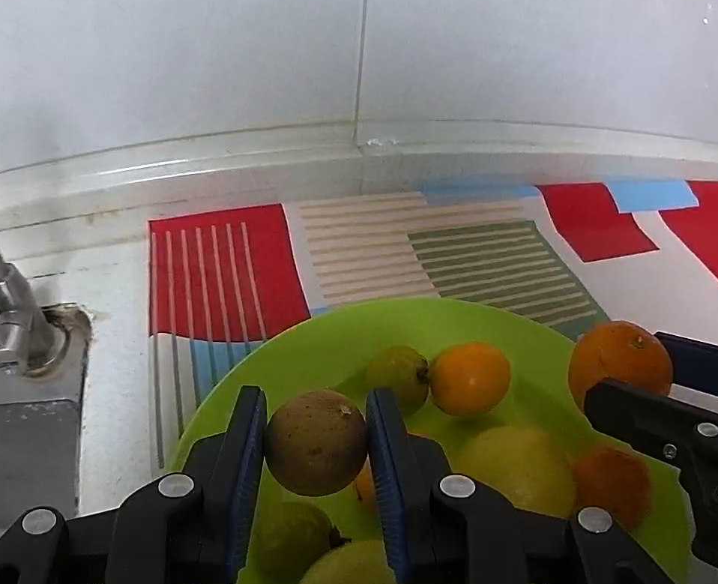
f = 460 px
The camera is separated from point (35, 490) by 6.7 inches.
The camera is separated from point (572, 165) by 14.4 inches.
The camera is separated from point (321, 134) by 11.7 inches.
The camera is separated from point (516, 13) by 10.8 inches.
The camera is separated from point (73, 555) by 2.3 inches.
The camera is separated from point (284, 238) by 11.2 inches.
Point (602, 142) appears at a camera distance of 14.8 inches.
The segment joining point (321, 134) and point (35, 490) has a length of 10.9 inches.
